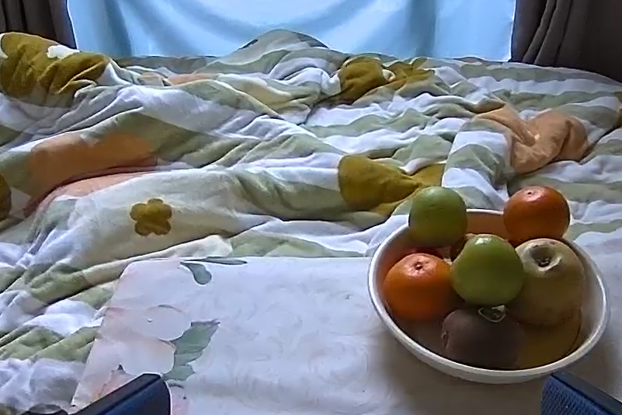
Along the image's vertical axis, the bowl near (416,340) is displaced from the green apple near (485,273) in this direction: down.
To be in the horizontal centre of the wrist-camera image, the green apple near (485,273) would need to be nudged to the left.
